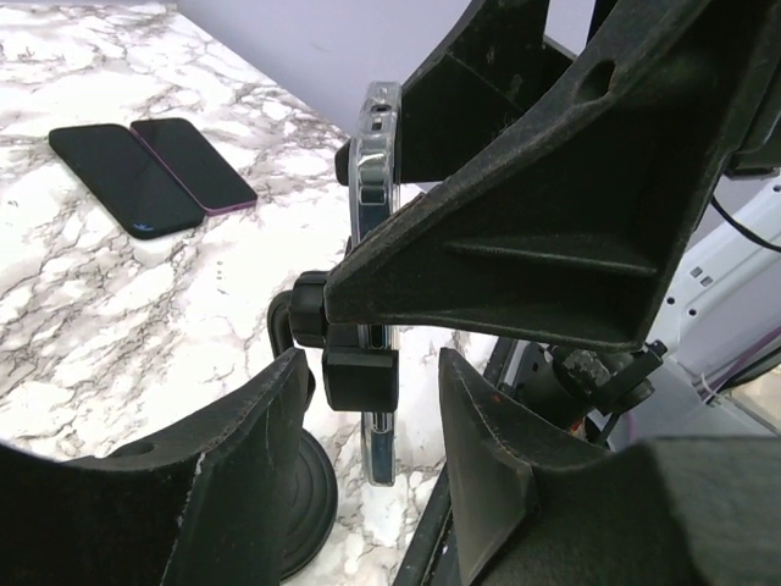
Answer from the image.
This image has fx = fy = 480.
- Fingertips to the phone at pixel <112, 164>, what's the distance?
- Roughly 429 mm
